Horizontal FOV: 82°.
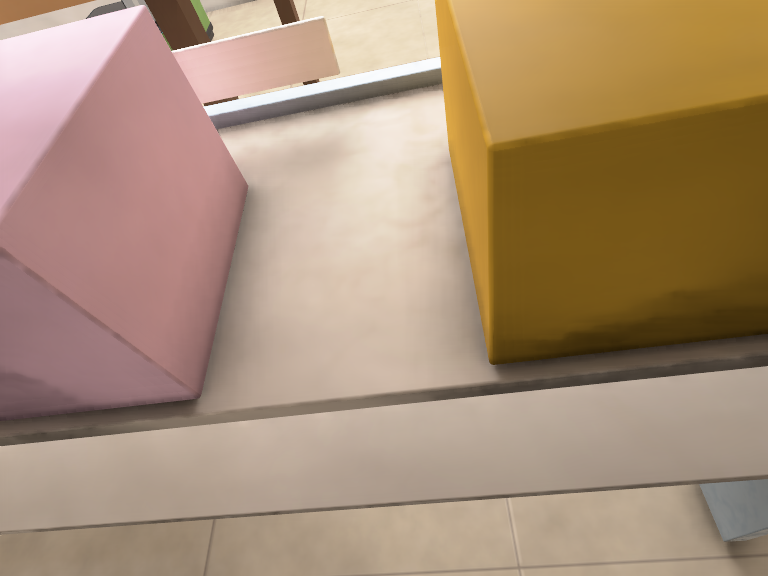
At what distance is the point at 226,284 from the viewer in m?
0.296

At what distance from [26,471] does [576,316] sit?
674mm

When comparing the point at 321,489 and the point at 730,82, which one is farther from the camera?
the point at 321,489

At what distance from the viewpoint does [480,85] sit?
138mm

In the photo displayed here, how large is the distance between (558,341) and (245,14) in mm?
2943

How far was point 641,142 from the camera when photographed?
4.75 inches

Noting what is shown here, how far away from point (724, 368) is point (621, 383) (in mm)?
281

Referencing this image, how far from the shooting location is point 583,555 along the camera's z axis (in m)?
0.773

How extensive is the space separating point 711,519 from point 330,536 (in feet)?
2.244

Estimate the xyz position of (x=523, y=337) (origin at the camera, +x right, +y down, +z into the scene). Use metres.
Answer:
(0.064, 0.023, 0.205)

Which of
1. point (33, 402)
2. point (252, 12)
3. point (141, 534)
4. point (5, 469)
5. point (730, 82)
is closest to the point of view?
point (730, 82)

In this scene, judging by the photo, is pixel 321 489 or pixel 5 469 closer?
pixel 321 489

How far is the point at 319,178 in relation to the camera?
1.124 ft

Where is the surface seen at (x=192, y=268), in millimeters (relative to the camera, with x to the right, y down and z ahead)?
(-112, -11, 259)

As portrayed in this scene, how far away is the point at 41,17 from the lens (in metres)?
2.664

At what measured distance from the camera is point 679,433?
43.5cm

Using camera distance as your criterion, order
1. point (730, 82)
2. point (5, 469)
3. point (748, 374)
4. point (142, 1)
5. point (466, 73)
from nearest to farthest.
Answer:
point (730, 82) → point (466, 73) → point (748, 374) → point (5, 469) → point (142, 1)

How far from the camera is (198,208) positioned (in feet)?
0.902

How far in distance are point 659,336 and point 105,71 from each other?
28.9 centimetres

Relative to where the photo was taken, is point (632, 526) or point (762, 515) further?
point (632, 526)

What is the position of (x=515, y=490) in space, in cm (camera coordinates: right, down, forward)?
(12.8, 19.8, 43.4)

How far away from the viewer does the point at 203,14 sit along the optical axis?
2.245 m

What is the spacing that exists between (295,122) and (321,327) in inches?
8.74
